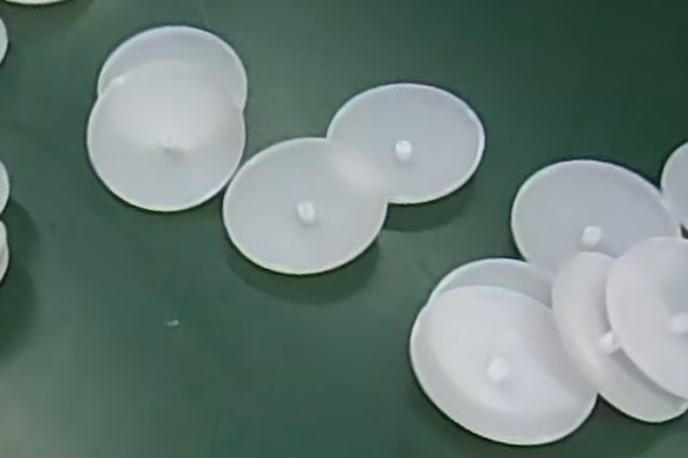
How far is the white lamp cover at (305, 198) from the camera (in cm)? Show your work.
Edges: (222, 206), (388, 206)
Physical span ~ 11.7 cm
Span in pixels = 388 - 222 = 166 px
Focal length ~ 920 px
Distance = focal length * physical span / span in pixels = 920 * 11.7 / 166 = 64.8 cm
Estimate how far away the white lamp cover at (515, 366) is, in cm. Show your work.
Edges: (420, 387), (591, 387)
Physical span ~ 10.2 cm
Span in pixels = 591 - 420 = 171 px
Distance = focal length * physical span / span in pixels = 920 * 10.2 / 171 = 54.9 cm
